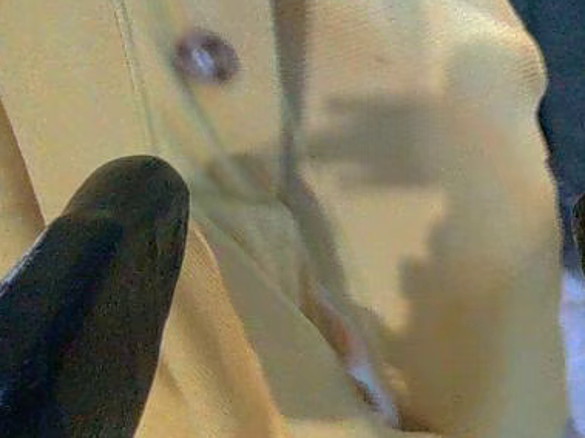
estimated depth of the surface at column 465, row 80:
0.14 metres.
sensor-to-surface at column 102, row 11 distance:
0.12 metres.
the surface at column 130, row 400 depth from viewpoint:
0.09 metres.
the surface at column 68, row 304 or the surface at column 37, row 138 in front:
The surface at column 68, row 304.
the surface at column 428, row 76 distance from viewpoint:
0.14 metres.
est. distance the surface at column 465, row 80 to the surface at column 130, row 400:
0.10 metres.
